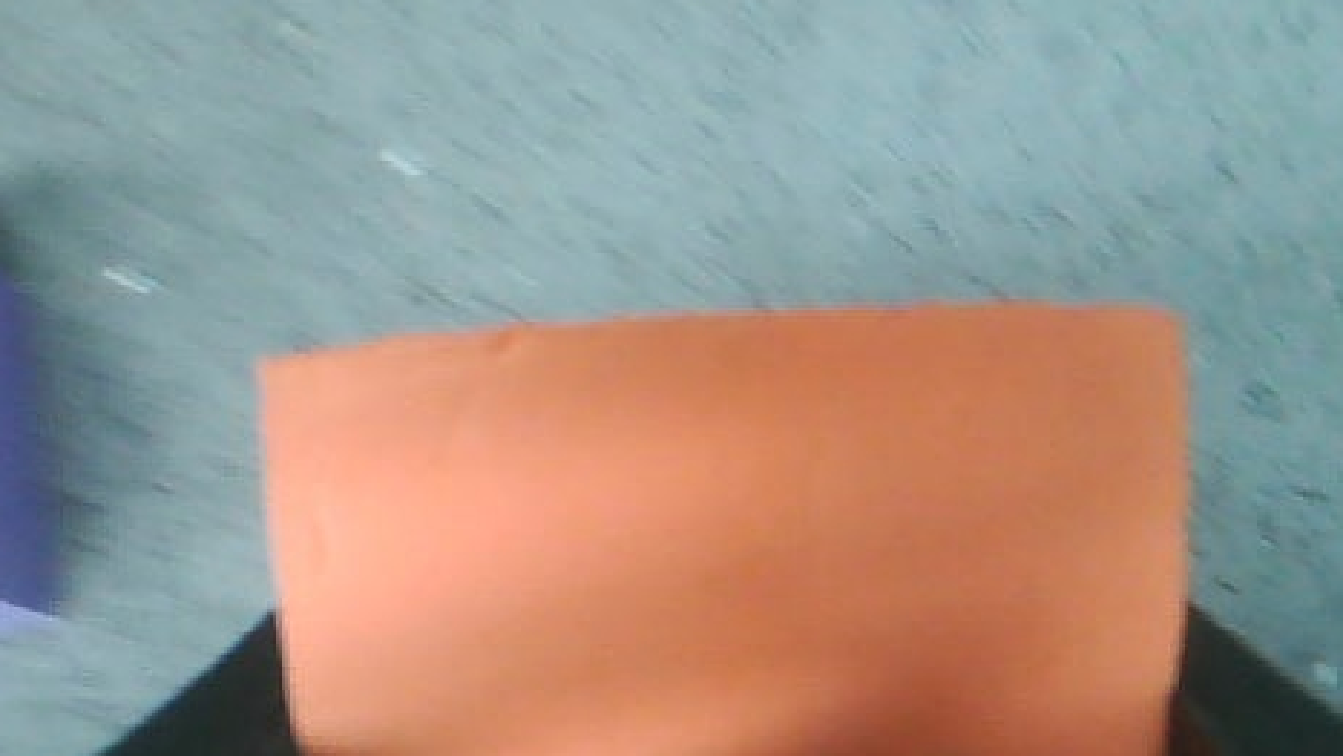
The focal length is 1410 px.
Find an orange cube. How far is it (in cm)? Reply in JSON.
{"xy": [729, 671], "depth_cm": 8.3}
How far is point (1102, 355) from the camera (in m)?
0.09
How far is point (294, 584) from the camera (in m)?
0.08
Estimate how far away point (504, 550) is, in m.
0.08
